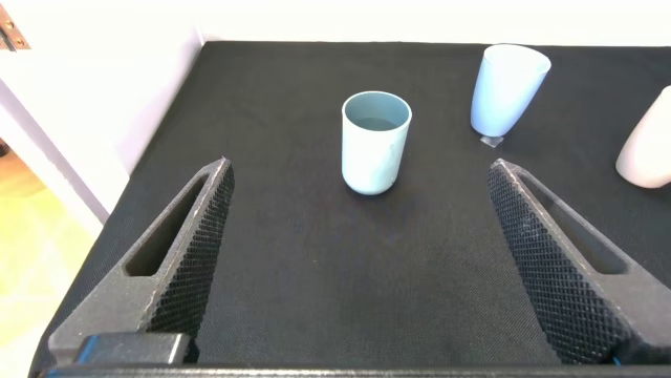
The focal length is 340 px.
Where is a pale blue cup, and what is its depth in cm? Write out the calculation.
Position in the image: (516, 66)
Edges: (496, 136), (521, 46)
Size in the image = √((521 − 496)² + (136 − 46)²) = 93 px
Real size ≈ 11.7 cm
Distance from the camera = focal length × real size ÷ size in the image = 340 × 11.7 ÷ 93 = 42.8 cm
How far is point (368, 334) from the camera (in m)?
0.29
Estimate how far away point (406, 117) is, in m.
0.35
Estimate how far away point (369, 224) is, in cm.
37.5
